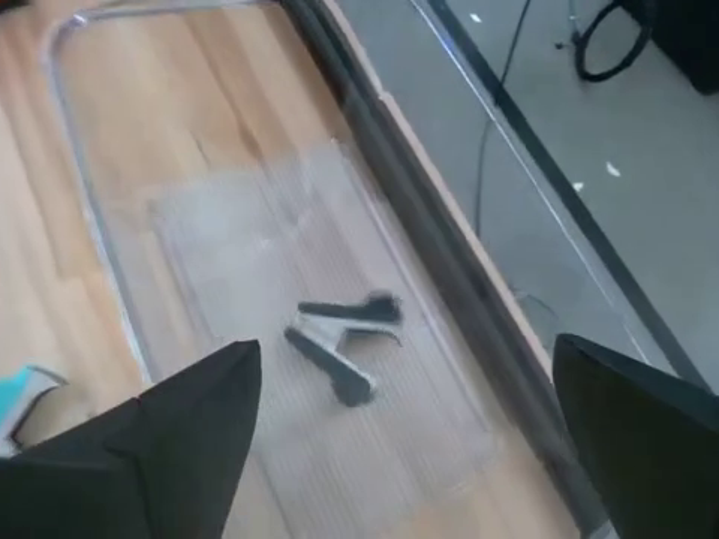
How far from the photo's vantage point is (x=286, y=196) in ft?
0.92

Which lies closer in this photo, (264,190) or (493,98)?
(264,190)

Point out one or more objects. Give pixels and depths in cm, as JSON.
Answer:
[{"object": "dark staple remover", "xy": [345, 373], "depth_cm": 24.9}]

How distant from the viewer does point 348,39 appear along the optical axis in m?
0.31

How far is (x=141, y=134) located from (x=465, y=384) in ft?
0.74

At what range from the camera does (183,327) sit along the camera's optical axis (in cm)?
23.8

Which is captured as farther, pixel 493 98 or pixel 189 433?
pixel 493 98

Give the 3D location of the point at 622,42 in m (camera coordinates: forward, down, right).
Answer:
(1.867, -0.885, 1.026)

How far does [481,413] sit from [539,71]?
1741mm

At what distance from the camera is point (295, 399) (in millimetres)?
238

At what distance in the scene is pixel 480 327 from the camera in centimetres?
26.6

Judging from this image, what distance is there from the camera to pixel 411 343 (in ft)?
0.86

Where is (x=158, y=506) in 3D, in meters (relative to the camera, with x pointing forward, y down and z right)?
(0.063, 0.031, -0.026)

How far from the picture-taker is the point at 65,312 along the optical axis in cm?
22.7

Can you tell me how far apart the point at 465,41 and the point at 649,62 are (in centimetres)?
80.1

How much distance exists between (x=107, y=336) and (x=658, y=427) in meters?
0.23

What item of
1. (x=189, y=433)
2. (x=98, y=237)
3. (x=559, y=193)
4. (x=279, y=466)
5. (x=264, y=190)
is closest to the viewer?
(x=189, y=433)

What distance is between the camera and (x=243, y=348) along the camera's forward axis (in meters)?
0.09
